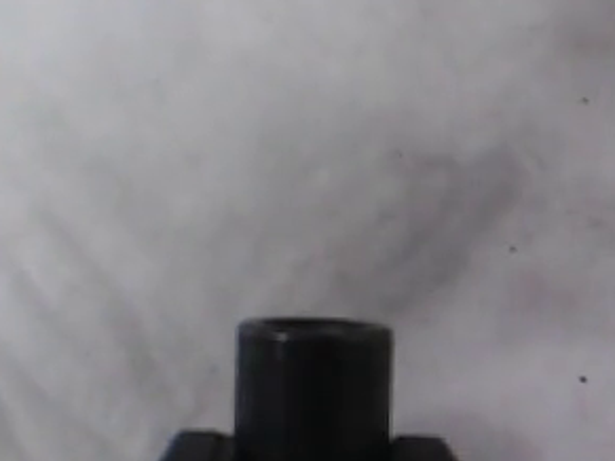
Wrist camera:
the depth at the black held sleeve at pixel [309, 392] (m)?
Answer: It's roughly 0.108 m from the lens.
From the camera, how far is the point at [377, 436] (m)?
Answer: I'd estimate 0.110 m.
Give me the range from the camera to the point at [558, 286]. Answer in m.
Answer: The camera is 0.154 m from the point at [558, 286].
